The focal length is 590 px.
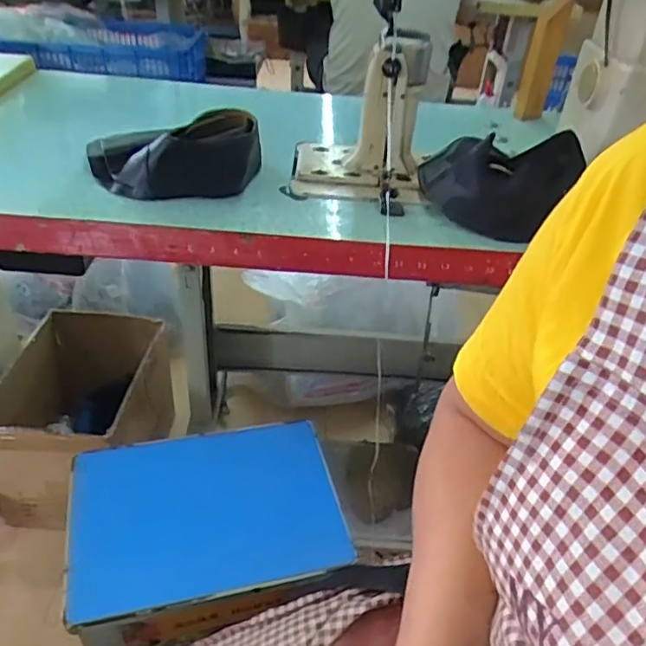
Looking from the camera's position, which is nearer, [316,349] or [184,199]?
[184,199]

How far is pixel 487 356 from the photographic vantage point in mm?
358

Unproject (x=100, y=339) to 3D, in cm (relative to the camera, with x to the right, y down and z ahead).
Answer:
(-49.4, 3.8, 132.4)

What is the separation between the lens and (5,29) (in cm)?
185.9

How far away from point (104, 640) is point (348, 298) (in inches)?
32.03

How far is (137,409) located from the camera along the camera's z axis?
3.623 feet

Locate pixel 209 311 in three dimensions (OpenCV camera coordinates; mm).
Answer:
(-218, -22, 1136)

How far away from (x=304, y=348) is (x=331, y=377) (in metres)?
0.120

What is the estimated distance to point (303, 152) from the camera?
79.7cm

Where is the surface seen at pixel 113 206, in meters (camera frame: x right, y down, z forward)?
(-0.238, -0.133, 0.677)

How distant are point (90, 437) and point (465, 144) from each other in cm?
76.7

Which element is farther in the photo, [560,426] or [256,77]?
[256,77]

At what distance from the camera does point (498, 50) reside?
219.7 centimetres

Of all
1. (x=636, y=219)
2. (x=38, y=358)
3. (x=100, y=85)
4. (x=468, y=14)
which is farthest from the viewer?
(x=468, y=14)

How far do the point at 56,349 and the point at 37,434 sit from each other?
0.320 meters

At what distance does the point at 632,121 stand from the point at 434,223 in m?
0.249

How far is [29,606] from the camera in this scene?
3.386 feet

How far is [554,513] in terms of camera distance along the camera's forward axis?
0.770 feet

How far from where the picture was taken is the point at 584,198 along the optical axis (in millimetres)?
260

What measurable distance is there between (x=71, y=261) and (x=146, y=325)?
67.1cm

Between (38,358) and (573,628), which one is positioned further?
(38,358)

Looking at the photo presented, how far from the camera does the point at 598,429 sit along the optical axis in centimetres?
22.9

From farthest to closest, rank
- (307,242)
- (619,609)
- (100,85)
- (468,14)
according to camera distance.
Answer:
(468,14), (100,85), (307,242), (619,609)
